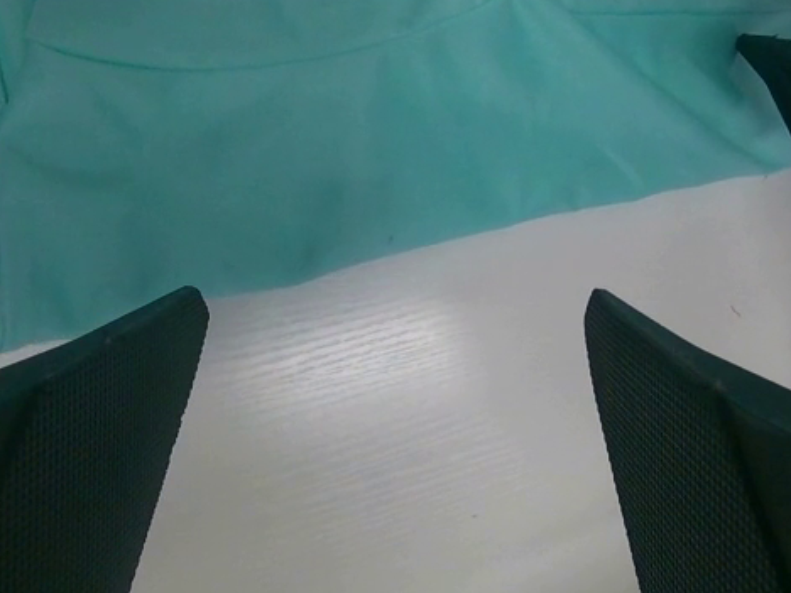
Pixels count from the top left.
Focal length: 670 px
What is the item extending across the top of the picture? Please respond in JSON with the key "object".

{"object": "teal fabric"}

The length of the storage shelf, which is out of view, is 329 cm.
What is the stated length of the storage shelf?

The stated length of the storage shelf is 329 cm.

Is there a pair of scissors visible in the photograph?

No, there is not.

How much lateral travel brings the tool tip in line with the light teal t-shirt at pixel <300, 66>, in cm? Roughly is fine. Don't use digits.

four centimetres left

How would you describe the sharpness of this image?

Somewhat soft and slightly blurry.

